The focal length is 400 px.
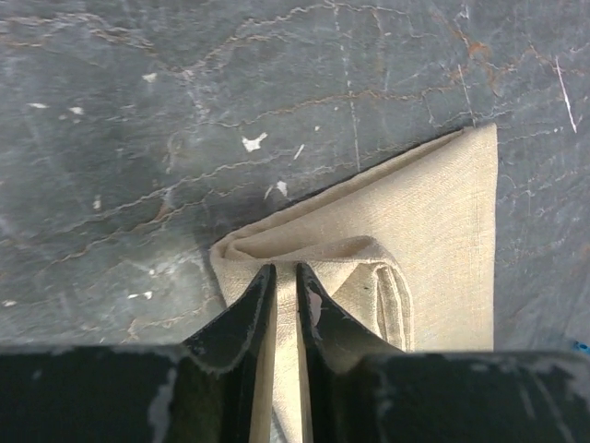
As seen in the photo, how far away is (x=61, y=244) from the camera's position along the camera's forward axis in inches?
5.49

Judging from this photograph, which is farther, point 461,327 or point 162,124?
point 461,327

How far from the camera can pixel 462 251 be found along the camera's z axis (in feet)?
0.829

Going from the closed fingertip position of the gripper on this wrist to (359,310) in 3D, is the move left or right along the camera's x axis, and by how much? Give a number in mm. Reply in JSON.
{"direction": "right", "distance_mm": 35}

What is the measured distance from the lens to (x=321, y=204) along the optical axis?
19.0cm

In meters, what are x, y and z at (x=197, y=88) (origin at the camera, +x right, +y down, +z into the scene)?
(-0.036, -0.049, 0.146)

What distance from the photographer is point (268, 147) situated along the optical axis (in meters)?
0.168

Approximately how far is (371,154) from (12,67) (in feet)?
0.482

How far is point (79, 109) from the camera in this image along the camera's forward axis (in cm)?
12.9

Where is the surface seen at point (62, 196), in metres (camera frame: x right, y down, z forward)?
(-0.080, -0.009, 0.135)

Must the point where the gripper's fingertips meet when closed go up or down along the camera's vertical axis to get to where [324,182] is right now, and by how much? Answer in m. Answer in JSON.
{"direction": "up", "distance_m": 0.038}

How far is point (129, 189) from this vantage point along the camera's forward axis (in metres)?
0.145

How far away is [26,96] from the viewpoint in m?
0.121

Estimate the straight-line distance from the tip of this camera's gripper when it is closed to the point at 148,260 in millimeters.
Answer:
55

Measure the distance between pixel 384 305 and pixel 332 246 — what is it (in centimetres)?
4.0

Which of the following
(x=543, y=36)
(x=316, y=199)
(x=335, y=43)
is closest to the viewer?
(x=335, y=43)

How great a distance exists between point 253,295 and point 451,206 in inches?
6.38

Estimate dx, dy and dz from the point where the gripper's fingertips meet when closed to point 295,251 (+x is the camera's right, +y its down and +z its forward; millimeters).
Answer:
(4, -6, 30)

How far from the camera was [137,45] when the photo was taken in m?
0.131

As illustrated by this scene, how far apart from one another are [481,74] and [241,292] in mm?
174

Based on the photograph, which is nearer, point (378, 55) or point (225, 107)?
point (225, 107)

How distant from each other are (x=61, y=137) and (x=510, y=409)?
142 mm

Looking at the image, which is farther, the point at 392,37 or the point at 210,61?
the point at 392,37

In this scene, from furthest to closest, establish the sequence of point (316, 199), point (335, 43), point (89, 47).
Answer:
point (316, 199)
point (335, 43)
point (89, 47)

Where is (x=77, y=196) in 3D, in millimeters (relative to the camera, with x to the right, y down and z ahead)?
(-76, -9, 137)

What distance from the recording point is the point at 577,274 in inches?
14.74

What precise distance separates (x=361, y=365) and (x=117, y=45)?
134mm
